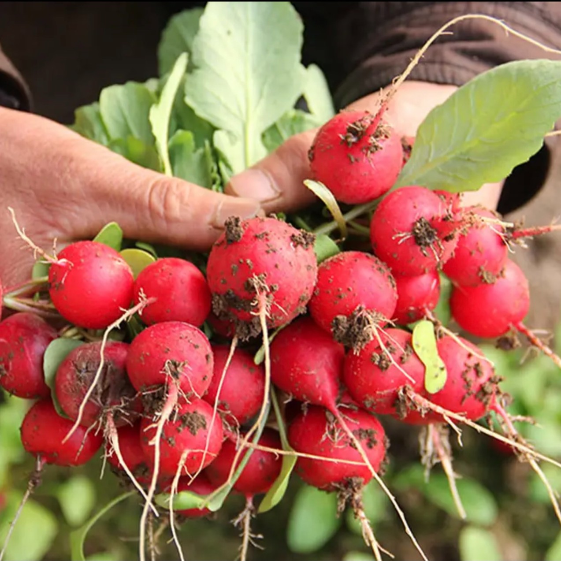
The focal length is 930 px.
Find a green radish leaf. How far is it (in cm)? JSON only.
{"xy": [165, 111], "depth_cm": 39.0}
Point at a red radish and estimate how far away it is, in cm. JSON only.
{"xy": [261, 273], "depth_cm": 30.1}
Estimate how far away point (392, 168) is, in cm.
33.0
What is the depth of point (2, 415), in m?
0.489
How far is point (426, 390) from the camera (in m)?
0.323
